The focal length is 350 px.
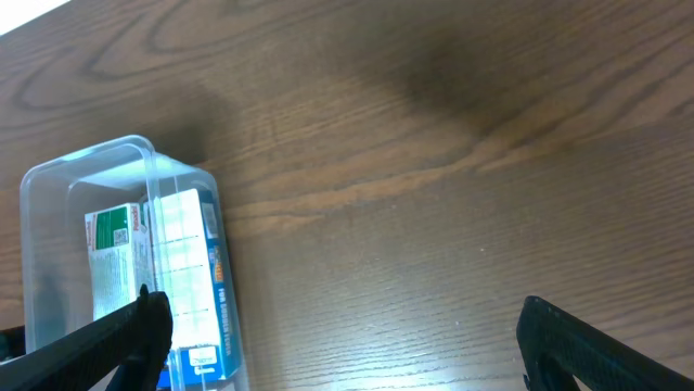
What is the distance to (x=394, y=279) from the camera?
0.301 metres

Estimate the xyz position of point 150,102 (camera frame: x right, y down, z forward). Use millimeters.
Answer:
(-213, -100, 385)

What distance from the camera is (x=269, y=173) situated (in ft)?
1.116

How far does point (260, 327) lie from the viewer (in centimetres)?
32.7

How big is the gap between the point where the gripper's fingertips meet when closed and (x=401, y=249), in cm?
21.3

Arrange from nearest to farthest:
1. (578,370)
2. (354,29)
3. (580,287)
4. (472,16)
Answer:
(578,370) < (580,287) < (472,16) < (354,29)

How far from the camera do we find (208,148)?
36.0 cm

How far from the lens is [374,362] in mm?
298

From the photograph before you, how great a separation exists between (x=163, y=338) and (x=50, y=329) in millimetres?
274

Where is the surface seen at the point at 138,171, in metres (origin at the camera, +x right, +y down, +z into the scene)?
(-0.171, -0.019, 0.291)

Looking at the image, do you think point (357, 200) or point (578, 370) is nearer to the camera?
point (578, 370)

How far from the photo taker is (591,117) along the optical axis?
0.275m

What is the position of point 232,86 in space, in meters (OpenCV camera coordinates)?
(-0.114, -0.110, 0.361)

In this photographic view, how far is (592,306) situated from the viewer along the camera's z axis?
0.262 m

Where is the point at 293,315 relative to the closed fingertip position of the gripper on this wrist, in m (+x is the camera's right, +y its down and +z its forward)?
(-0.046, 0.076, 0.225)

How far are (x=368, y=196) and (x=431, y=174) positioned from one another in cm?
5.8

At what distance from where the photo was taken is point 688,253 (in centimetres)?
25.1

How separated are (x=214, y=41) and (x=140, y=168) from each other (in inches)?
6.60

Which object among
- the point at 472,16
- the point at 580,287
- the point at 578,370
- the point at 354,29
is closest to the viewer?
the point at 578,370

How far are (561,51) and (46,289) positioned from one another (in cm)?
46.2

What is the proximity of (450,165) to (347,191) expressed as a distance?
0.092 m

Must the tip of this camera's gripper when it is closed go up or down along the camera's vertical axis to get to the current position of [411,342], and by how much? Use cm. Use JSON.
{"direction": "down", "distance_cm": 8.9}

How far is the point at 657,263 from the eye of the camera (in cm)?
25.5

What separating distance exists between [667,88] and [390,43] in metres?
0.218

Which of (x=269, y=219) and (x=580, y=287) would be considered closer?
(x=580, y=287)

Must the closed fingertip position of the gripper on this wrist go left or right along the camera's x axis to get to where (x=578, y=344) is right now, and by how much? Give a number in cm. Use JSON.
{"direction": "right", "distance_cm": 4.8}
